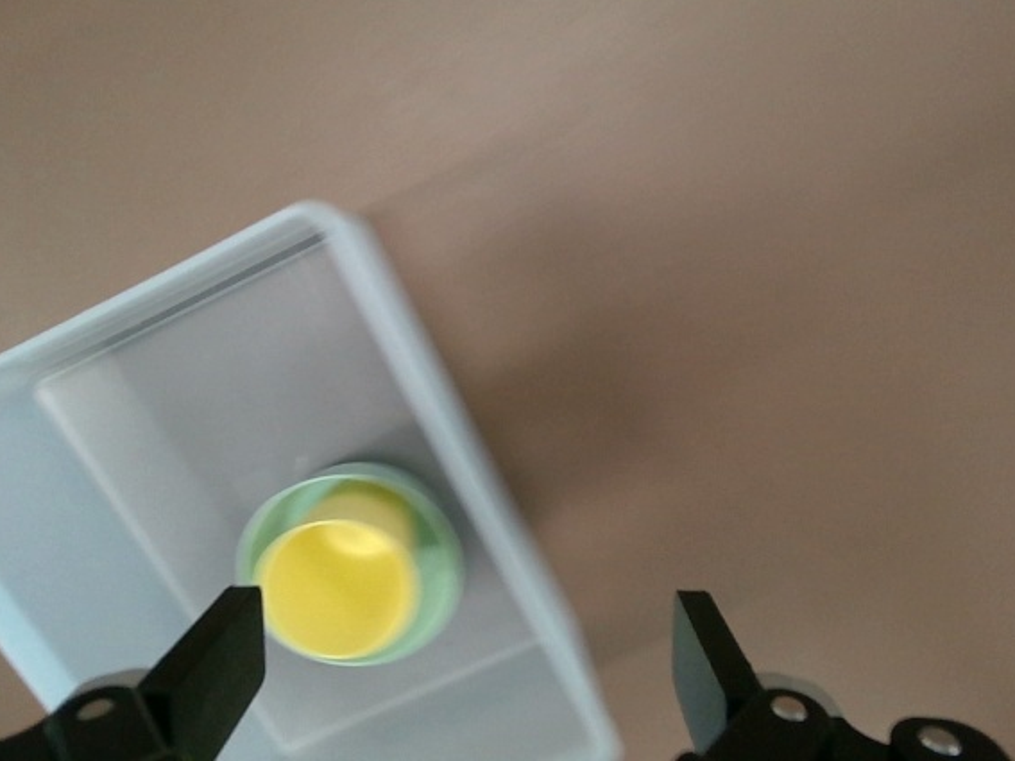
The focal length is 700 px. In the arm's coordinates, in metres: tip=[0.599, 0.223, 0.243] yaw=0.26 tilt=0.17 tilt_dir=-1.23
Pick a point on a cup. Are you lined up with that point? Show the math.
Cup: at (341, 589)
Going straight down, the gripper lands at: (491, 340)
Offset right in the image ≈ -0.074 m
Offset up in the image ≈ -0.099 m
Image right, in the arm's axes = (cos(yaw), sin(yaw)) = (cos(0.26), sin(0.26)) = (0.966, 0.257)
Image up, in the arm's axes = (-sin(yaw), cos(yaw)) = (-0.257, 0.966)
Move = offset right × image right + offset up × image up = -0.074 × (0.966, 0.257) + (-0.099) × (-0.257, 0.966) = (-0.046, -0.115) m
Target = tip + move = (0.599, 0.223) + (-0.046, -0.115) = (0.553, 0.108) m
Length of the move = √((-0.046)² + (-0.115)²) = 0.124 m
Lined up (within 0.02 m)? 0.124 ≥ 0.02, so no
